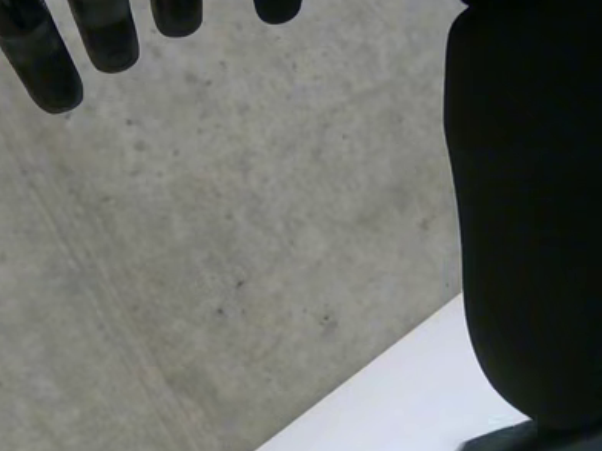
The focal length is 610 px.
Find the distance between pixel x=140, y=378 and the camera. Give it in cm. The camera is 61.6 cm from pixel x=140, y=378.
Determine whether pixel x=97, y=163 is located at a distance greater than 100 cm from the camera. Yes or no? No
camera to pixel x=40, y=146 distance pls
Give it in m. It's about 0.612 m away.
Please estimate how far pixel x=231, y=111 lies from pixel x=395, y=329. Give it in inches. 13.4 in or so.
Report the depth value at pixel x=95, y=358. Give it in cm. Somewhere near 60.0 cm.
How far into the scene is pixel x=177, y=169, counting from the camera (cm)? That's 67.4 cm.
